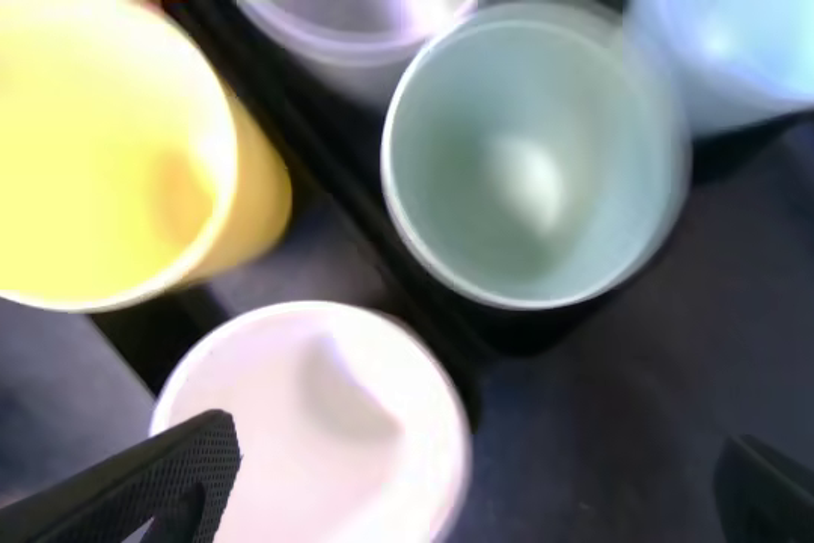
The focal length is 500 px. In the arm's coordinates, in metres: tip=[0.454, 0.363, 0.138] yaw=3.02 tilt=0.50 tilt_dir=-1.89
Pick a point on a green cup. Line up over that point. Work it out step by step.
Green cup: pixel (523, 151)
Where the gripper would land: (466, 412)
Error right in the picture ≈ 0.028 m
Error up in the picture ≈ 0.086 m
Picture right, in the arm's axes = (cos(yaw), sin(yaw)) = (cos(3.02), sin(3.02)) = (-0.993, 0.121)
Picture up, in the arm's axes = (-sin(yaw), cos(yaw)) = (-0.121, -0.993)
Move = error right × picture right + error up × picture up = 0.028 × (-0.993, 0.121) + 0.086 × (-0.121, -0.993) = (-0.038, -0.082) m
New position = tip + move = (0.454, 0.363) + (-0.038, -0.082) = (0.416, 0.281) m
Length of the move = √((-0.038)² + (-0.082)²) = 0.090 m
Lined up already (within 0.02 m)? 0.090 ≥ 0.02, so no
